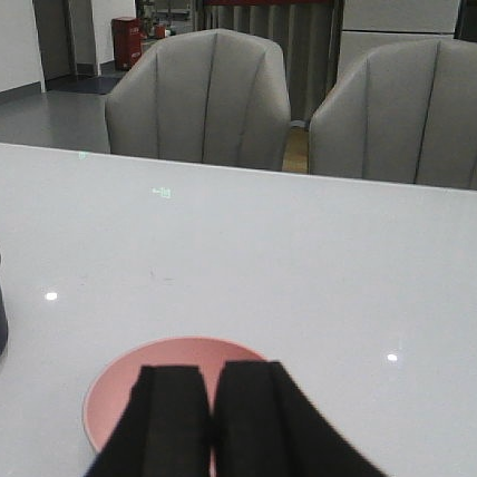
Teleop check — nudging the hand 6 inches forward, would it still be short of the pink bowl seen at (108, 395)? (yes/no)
yes
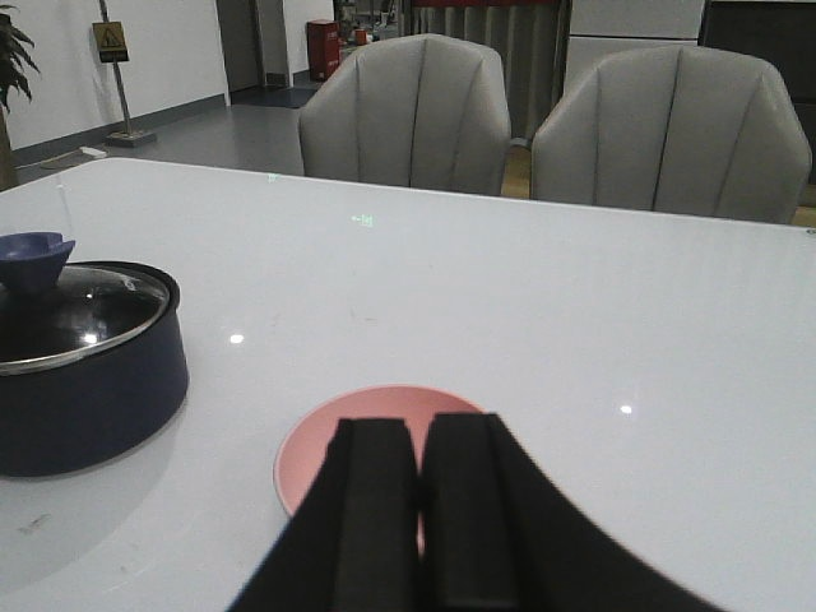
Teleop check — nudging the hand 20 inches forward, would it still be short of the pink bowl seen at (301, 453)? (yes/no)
no
